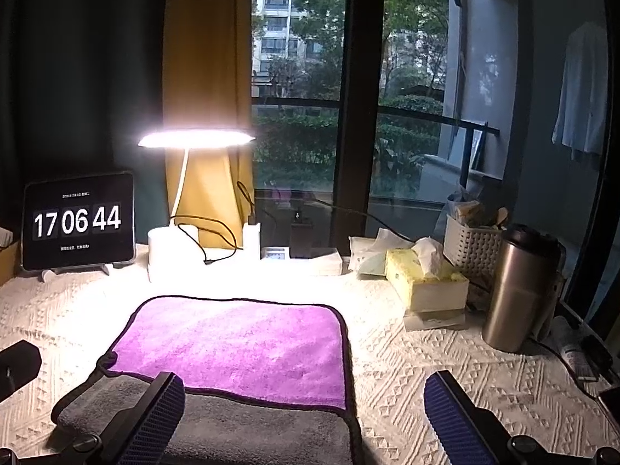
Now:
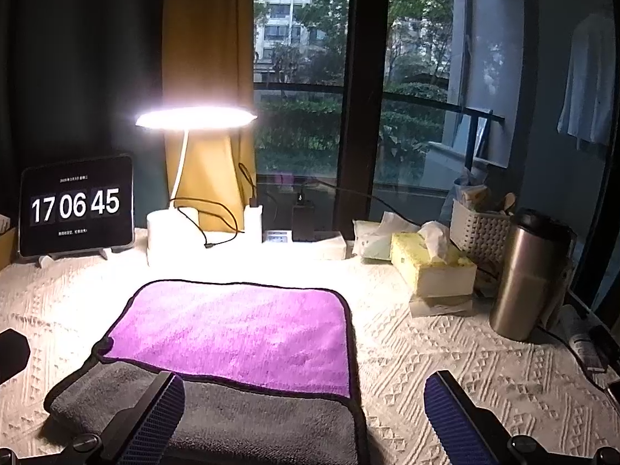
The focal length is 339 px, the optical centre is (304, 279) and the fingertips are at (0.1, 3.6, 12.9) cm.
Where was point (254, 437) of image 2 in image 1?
[254, 447]
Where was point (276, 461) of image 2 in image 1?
out of view
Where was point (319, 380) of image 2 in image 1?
[317, 393]
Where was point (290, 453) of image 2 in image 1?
[289, 462]
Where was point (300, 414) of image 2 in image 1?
[298, 425]
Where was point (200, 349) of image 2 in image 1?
[201, 363]
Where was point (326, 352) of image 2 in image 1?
[323, 366]
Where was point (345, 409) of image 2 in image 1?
[341, 420]
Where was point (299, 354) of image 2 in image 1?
[297, 368]
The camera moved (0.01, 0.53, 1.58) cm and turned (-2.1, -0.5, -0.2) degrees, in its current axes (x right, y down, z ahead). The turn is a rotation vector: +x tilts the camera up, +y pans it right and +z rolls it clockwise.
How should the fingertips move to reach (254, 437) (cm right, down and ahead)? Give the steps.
Match in image 1: (254, 447)
Lens distortion: too large to triangulate
Depth ≈ 24.8 cm
Right of the camera ≈ -4.0 cm
Down from the camera ≈ 12.7 cm
Offset = (right, down, depth) - fingertips = (-4.0, 12.7, 24.8) - (0.1, 3.6, 12.9) = (-4.1, 9.1, 11.9) cm
Between the fingers? no
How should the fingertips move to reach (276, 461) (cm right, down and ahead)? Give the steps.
Match in image 1: out of view, so can't triangulate
Depth ≈ 22.9 cm
Right of the camera ≈ -2.2 cm
Down from the camera ≈ 13.8 cm
Offset = (right, down, depth) - fingertips = (-2.2, 13.8, 22.9) - (0.1, 3.6, 12.9) = (-2.3, 10.2, 10.0) cm
Between the fingers? no
